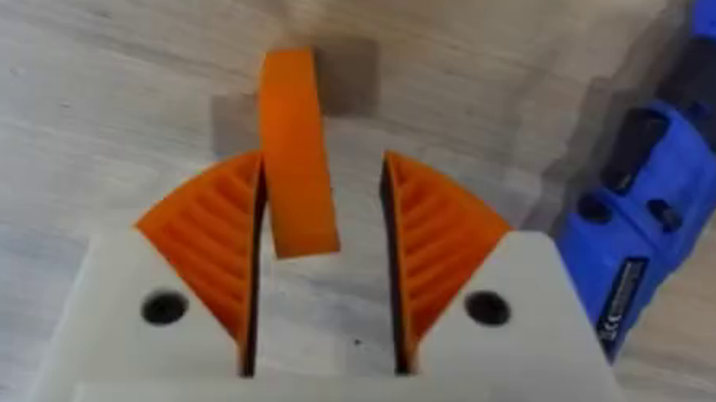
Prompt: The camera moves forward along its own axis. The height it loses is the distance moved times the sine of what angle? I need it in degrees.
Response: 61

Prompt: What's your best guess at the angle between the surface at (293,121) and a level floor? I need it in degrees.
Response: 67

